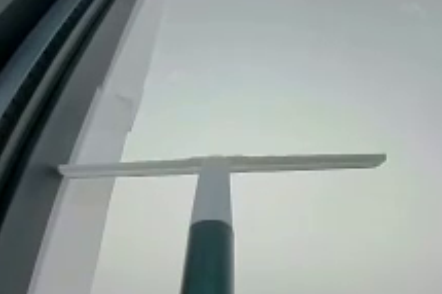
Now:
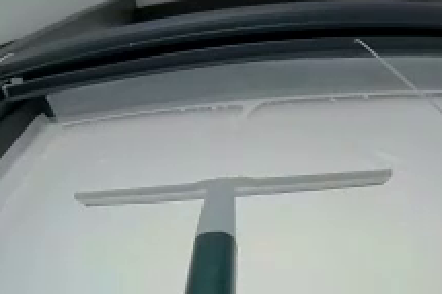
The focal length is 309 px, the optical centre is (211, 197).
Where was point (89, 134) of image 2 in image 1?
out of view
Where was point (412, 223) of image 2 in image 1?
[430, 37]
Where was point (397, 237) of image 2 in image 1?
[423, 40]
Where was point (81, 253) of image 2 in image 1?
[249, 32]
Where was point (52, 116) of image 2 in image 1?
out of view
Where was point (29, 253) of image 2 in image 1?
[209, 33]
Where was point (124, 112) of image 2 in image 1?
out of view
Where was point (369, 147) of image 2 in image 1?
[403, 3]
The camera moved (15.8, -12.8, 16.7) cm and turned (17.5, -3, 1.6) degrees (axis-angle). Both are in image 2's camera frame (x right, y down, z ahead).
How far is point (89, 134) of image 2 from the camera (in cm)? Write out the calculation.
Same point in image 1: out of view, so can't triangulate
Depth by eye ≈ 36.3 cm
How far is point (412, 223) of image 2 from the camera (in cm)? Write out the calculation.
Same point in image 1: (430, 37)
Lens distortion: too large to triangulate
Depth by eye ≈ 19.6 cm
